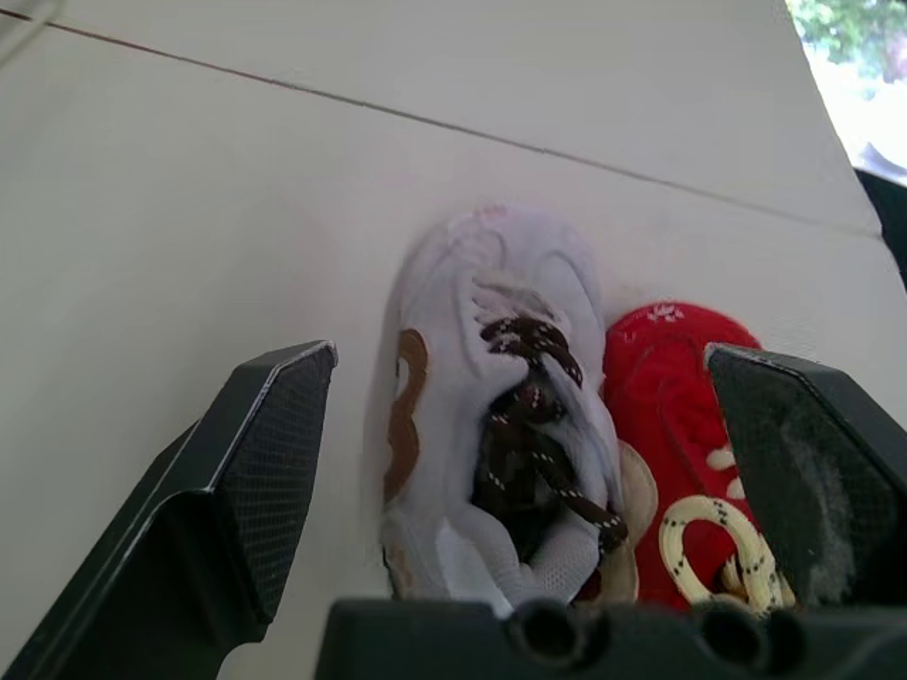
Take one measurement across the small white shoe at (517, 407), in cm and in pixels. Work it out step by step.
Physical size ≈ 5.9 cm
Opposite edges: (390, 420), (598, 400)
Apparent size = √((598 − 390)² + (420 − 400)²) = 209 px
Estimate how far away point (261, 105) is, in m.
0.241
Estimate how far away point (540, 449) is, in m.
0.139
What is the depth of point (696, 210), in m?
0.276
